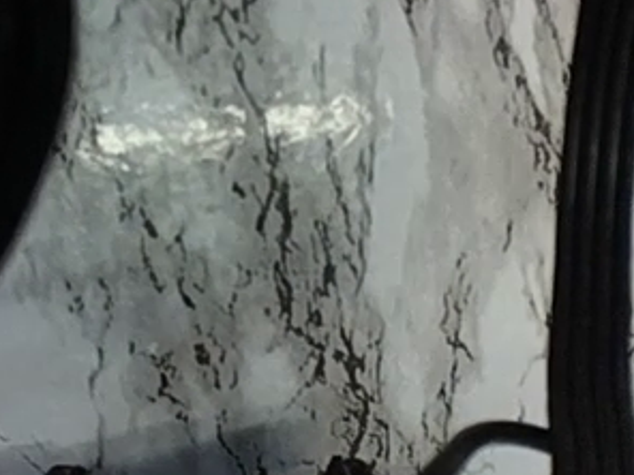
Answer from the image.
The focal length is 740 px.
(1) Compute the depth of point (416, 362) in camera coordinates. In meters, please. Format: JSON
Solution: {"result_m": 0.117}
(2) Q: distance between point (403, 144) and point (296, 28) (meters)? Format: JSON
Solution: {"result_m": 0.024}
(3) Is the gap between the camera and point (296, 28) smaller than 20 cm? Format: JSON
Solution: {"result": true}
